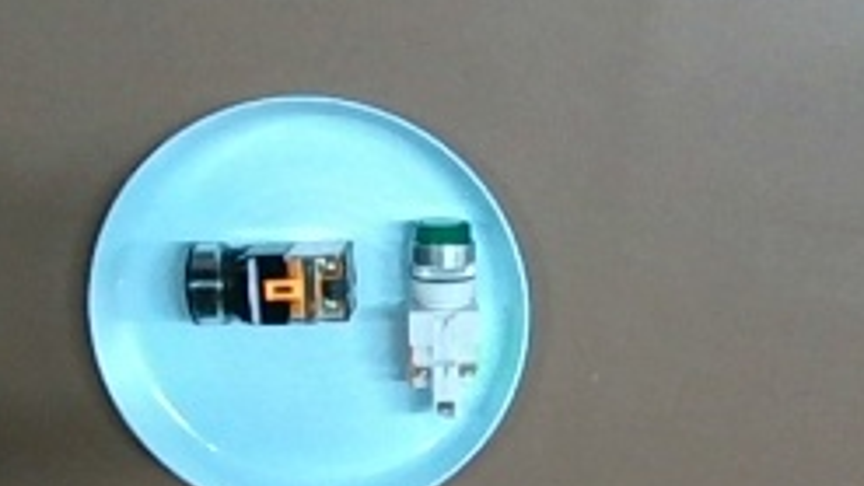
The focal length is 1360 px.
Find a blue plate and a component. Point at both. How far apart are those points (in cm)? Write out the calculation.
Blue plate: at (292, 421), depth ≈ 60.3 cm
Component: at (438, 288), depth ≈ 56.1 cm
Gap across the image ≈ 8.8 cm
Depth gap = 60.3 - 56.1 = 4.2 cm
Distance = √(gap across the image² + depth gap²) = √(8.8² + 4.2²) = 9.8 cm
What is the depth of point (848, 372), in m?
0.611
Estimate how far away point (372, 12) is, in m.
0.559
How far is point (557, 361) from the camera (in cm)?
60.4
